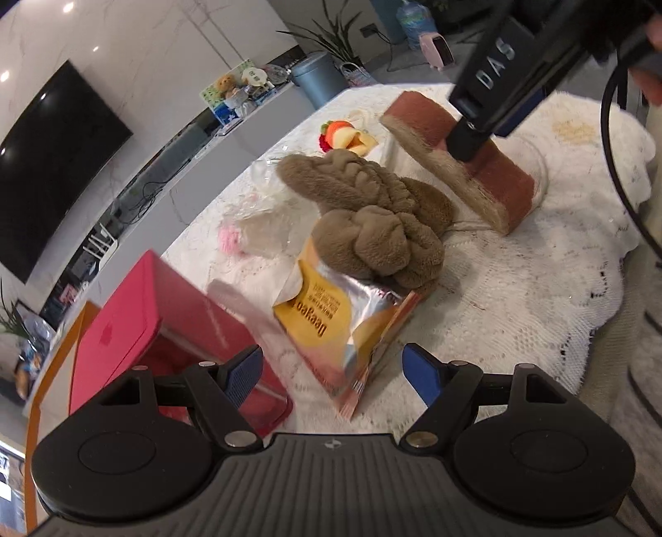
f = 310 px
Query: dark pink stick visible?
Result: Nope
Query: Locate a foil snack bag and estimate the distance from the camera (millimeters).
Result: (344, 326), 182 mm
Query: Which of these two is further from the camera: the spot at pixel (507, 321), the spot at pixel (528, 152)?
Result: The spot at pixel (528, 152)
